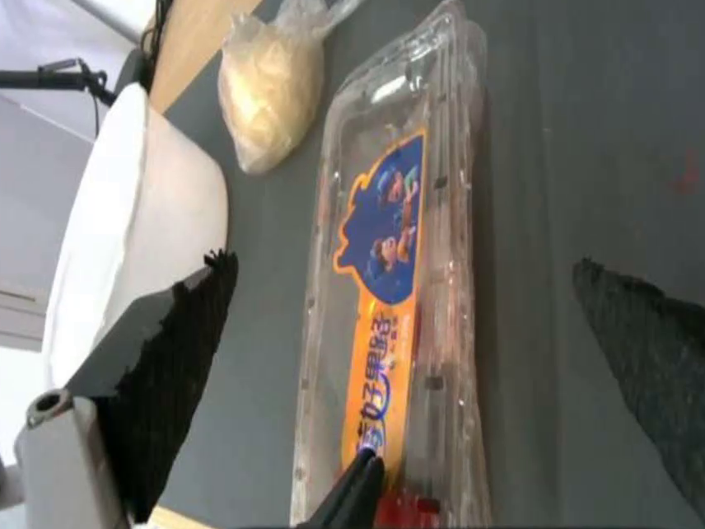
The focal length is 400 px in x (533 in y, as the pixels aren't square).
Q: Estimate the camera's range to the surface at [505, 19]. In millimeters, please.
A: 210
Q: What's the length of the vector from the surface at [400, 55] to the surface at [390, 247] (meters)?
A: 0.088
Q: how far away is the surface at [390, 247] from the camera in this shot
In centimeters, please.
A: 18.6
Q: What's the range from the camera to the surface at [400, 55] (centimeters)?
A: 22.0
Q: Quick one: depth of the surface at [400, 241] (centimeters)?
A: 18.2
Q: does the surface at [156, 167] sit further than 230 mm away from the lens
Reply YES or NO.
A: YES
